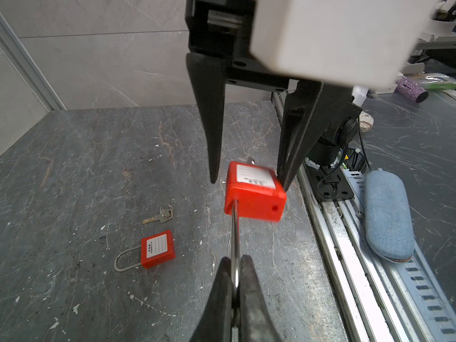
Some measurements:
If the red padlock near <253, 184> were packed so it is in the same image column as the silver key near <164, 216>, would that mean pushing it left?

Yes.

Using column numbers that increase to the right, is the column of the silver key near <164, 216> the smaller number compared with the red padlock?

Yes.

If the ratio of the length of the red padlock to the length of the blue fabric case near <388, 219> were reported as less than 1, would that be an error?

No.

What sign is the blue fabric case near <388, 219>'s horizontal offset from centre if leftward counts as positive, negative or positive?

Negative.

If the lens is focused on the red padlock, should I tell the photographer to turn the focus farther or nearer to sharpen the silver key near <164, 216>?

Farther.

